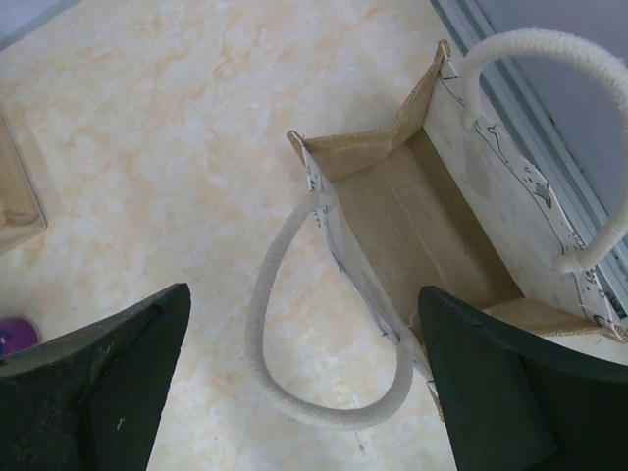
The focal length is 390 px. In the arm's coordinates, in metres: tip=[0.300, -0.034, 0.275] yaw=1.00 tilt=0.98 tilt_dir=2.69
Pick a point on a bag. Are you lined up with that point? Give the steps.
Bag: pixel (447, 210)
Where the gripper would land, going straight down: (349, 282)
Error right in the picture: about 0.100 m
Error up in the picture: about 0.075 m
Picture right, in the arm's axes = (cos(yaw), sin(yaw)) = (cos(1.00), sin(1.00)) = (0.540, 0.841)
Picture up, in the arm's axes = (-sin(yaw), cos(yaw)) = (-0.841, 0.540)
Move = error right * picture right + error up * picture up = 0.100 * (0.540, 0.841) + 0.075 * (-0.841, 0.540) = (-0.009, 0.125) m
Goal = tip + move = (0.300, -0.034) + (-0.009, 0.125) = (0.291, 0.091) m
Distance to move = sqrt((-0.009)^2 + 0.125^2) = 0.125 m
Lined up (within 0.02 m)? 0.125 >= 0.02, so no
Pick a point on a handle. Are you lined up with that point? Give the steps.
Handle: pixel (565, 48)
Where the gripper would land, going straight down: (349, 282)
Error right in the picture: about 0.104 m
Error up in the picture: about 0.099 m
Picture right, in the arm's axes = (cos(yaw), sin(yaw)) = (cos(1.00), sin(1.00)) = (0.540, 0.841)
Picture up, in the arm's axes = (-sin(yaw), cos(yaw)) = (-0.841, 0.540)
Move = error right * picture right + error up * picture up = 0.104 * (0.540, 0.841) + 0.099 * (-0.841, 0.540) = (-0.027, 0.141) m
Goal = tip + move = (0.300, -0.034) + (-0.027, 0.141) = (0.273, 0.107) m
Distance to move = sqrt((-0.027)^2 + 0.141^2) = 0.144 m
Lined up (within 0.02 m)? 0.144 >= 0.02, so no
